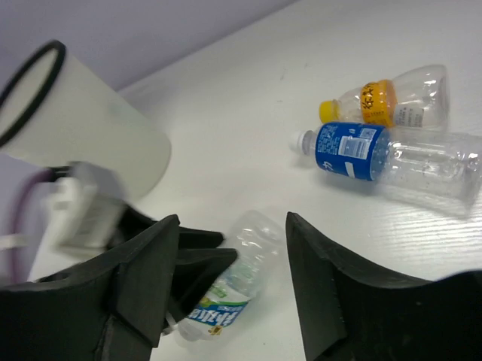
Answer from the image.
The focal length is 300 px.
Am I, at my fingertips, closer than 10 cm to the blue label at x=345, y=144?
nope

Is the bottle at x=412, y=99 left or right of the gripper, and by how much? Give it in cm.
19.2 cm to the right or so.

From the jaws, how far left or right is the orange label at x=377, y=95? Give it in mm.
I'd say 160 mm to the right.

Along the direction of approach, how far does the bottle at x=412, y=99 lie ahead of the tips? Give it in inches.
Roughly 7.7 in.

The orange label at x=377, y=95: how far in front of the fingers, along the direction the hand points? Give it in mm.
Close to 209 mm.

